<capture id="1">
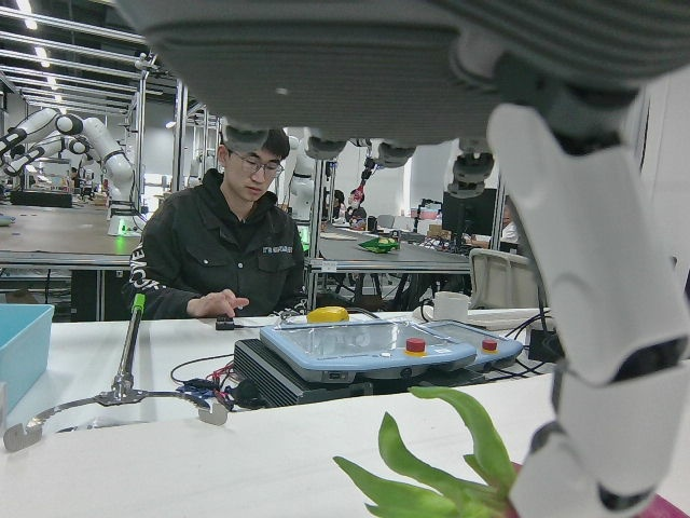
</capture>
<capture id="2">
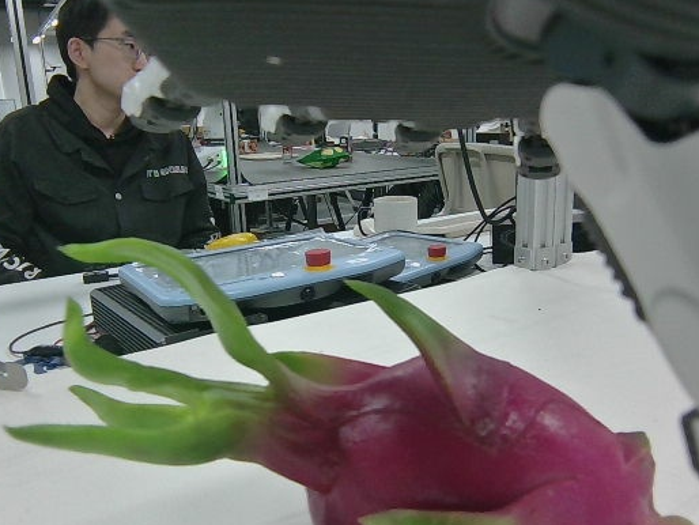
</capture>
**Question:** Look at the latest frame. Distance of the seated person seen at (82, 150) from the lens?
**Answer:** ~139.3 centimeters

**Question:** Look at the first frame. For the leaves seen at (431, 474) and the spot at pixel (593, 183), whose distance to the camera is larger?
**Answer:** the leaves seen at (431, 474)

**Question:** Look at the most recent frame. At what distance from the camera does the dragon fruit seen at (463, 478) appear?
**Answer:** ~19.3 centimeters

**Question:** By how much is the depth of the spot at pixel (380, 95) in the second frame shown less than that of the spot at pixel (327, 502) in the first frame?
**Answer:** 29.2 centimeters

